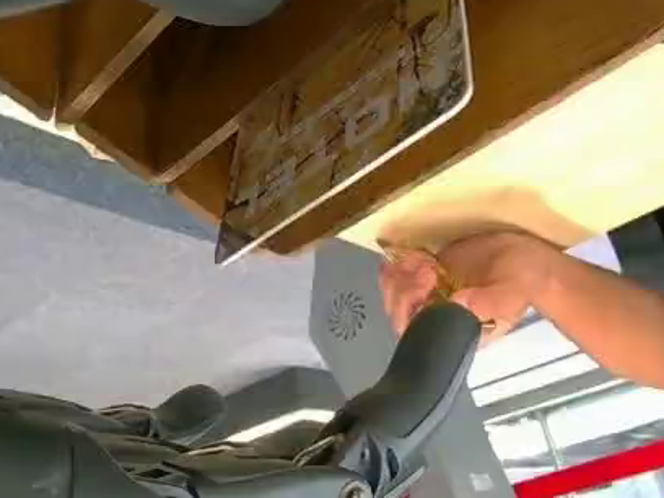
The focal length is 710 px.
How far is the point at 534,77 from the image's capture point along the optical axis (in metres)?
0.132

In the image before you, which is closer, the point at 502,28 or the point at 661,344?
the point at 502,28

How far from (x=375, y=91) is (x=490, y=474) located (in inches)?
48.80

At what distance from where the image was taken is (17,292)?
2.119 metres

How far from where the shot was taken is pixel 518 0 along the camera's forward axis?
0.139 m

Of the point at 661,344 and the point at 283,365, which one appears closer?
the point at 661,344

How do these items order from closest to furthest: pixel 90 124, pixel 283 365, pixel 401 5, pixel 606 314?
pixel 401 5, pixel 90 124, pixel 606 314, pixel 283 365

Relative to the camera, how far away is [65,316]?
2.353 metres

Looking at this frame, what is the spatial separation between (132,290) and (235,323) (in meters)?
0.561

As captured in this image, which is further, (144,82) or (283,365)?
(283,365)

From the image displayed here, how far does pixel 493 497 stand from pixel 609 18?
120.5cm

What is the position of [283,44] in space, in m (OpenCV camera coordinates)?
(-0.010, -0.041, 0.140)

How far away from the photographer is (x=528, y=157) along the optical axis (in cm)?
43.8

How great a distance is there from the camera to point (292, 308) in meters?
2.745

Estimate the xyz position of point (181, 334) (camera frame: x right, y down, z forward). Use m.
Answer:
(-0.595, 0.334, 2.725)

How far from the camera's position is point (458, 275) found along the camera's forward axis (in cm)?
52.3

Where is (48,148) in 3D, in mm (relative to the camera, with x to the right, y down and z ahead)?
(-642, -226, 1534)

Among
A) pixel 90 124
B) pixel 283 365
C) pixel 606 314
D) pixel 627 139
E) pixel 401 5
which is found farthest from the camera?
pixel 283 365

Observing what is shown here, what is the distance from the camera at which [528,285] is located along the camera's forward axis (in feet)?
1.730

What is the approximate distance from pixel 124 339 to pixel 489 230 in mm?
2338

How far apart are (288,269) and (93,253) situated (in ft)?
2.216

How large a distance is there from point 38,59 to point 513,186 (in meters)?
0.370

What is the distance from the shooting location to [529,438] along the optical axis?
4902 millimetres
